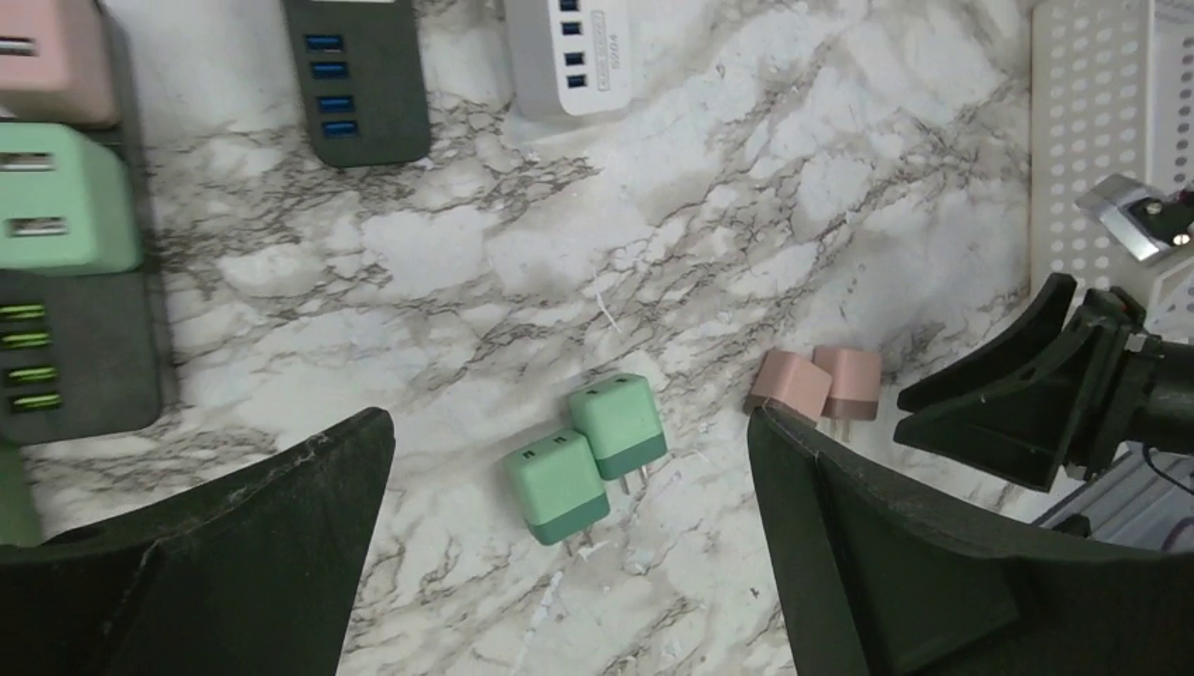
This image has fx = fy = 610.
Query: To pick up the green plug @ (616, 414), how wide is it across? Use cm.
Result: That'd be about 4.0 centimetres.
Query: For my lab report, what is the width of the green socket block @ (549, 468)? Use cm.
Result: Something like 4.1 centimetres.
Query: How far from the camera would you say the green socket block @ (549, 468) is? Use cm.
Result: 30.1 centimetres or so.
Query: Could you check which is nearer to the camera, the green plug @ (616, 414) or the white power strip?
Result: The white power strip.
